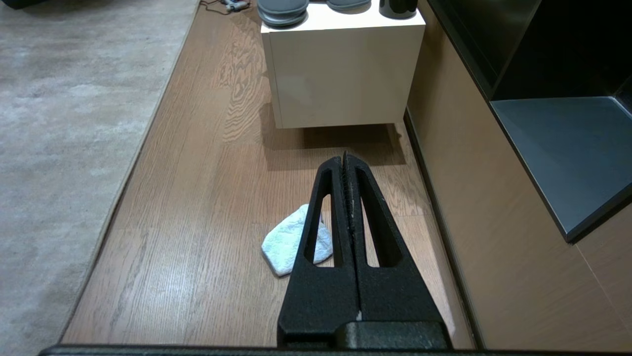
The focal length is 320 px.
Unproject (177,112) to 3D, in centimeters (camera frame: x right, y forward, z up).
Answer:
(-49.9, 114.6, 22.6)

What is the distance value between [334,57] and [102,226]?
29.62 inches

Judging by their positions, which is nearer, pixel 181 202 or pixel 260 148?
pixel 181 202

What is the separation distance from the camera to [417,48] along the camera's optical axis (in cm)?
76.2

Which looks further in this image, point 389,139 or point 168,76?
point 168,76

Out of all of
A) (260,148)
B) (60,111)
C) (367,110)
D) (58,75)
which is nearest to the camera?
(367,110)

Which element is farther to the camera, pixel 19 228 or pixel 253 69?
pixel 253 69

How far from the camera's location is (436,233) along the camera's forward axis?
83.4 centimetres

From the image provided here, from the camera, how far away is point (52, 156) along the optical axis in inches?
40.11

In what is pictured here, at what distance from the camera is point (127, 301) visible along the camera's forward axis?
2.410ft

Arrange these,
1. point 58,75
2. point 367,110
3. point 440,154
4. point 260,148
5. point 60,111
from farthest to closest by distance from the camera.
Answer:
point 58,75, point 60,111, point 260,148, point 367,110, point 440,154

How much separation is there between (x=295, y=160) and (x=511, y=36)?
63.5 cm

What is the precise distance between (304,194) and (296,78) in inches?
12.54

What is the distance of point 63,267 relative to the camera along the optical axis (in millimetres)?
777

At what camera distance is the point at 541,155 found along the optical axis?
1.569 ft

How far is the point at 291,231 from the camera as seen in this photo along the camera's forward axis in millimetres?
786

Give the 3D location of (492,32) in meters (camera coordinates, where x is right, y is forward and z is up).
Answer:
(0.330, 0.594, 0.268)

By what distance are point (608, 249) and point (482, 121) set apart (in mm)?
312

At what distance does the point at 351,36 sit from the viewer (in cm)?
73.0

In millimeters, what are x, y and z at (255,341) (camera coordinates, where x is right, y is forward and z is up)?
(-133, 680, -355)

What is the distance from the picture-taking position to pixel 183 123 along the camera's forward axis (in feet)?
3.65

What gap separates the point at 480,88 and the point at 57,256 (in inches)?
41.37

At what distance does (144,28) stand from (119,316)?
135.3 centimetres
